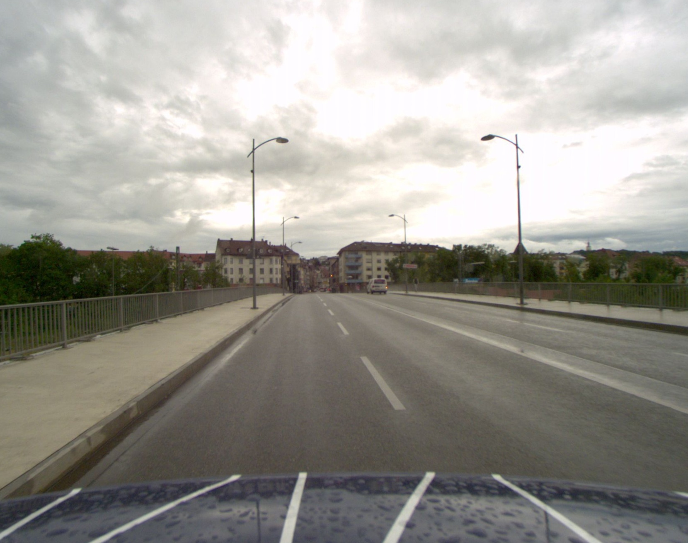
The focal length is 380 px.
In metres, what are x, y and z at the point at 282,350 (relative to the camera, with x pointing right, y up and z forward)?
(-1.50, -1.89, 8.85)

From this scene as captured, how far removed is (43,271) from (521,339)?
92.2 metres

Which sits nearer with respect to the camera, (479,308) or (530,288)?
(479,308)

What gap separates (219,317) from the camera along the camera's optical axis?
588 inches

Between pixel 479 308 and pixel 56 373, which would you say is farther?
pixel 479 308

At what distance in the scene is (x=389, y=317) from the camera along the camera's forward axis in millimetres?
15488

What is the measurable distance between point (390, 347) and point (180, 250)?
151ft

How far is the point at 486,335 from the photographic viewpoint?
10.7 metres

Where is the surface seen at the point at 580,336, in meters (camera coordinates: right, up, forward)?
(6.42, -1.81, 11.09)

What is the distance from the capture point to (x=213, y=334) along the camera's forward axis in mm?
10355

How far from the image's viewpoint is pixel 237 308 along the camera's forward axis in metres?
19.4

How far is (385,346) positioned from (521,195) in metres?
14.4

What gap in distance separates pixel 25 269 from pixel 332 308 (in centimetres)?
8385

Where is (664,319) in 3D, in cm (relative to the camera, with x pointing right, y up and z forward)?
(1020, -160, 1332)

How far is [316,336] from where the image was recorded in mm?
10888

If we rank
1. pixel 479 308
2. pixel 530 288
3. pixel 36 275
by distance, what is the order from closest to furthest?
pixel 479 308 < pixel 530 288 < pixel 36 275

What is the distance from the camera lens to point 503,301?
75.6ft

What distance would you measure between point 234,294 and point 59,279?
233 feet

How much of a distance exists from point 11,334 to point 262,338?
19.7ft

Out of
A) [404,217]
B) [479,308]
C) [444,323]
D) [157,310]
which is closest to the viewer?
[157,310]

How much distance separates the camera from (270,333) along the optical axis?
39.1 ft

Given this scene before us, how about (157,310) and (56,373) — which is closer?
(56,373)

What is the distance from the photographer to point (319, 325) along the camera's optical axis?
44.5ft
